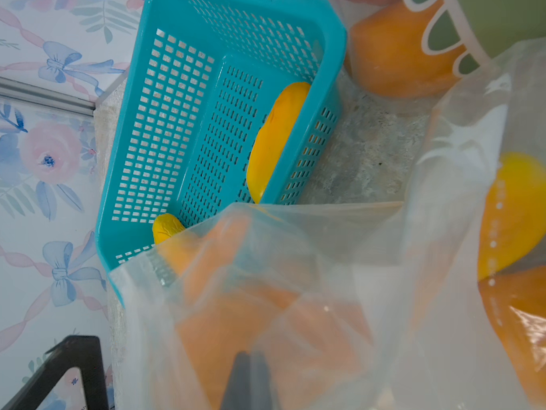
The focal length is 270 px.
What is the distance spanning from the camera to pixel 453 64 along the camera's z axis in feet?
0.593

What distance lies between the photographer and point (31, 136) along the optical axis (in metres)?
0.589

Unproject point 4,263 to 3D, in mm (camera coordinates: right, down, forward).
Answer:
(-568, 116, 524)

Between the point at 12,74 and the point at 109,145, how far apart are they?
0.730 feet

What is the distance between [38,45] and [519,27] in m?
0.677

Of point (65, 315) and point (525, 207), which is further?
point (65, 315)

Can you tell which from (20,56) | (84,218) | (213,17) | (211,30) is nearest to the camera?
(213,17)

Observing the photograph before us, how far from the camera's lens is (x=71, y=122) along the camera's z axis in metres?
0.661

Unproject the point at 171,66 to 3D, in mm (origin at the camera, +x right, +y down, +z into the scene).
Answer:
(-132, -165, 341)

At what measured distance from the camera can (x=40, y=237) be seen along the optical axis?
0.579m

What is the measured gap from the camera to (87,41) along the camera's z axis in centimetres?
48.5

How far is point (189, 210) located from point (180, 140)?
103 mm

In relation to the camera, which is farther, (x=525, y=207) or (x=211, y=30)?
(x=211, y=30)

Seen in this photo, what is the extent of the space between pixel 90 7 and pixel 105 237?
13.71 inches

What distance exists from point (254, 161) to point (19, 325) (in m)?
0.644

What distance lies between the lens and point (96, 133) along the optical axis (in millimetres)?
634

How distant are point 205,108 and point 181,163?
87 mm

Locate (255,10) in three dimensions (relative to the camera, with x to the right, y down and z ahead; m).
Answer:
(-0.015, -0.147, 0.223)

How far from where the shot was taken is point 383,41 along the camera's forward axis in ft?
0.594

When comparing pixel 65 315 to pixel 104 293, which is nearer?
pixel 65 315

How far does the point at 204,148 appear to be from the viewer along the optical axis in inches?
15.76

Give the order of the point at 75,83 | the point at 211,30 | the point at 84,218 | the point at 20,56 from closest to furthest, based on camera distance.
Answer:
the point at 211,30 → the point at 20,56 → the point at 75,83 → the point at 84,218

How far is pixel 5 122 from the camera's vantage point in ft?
1.820
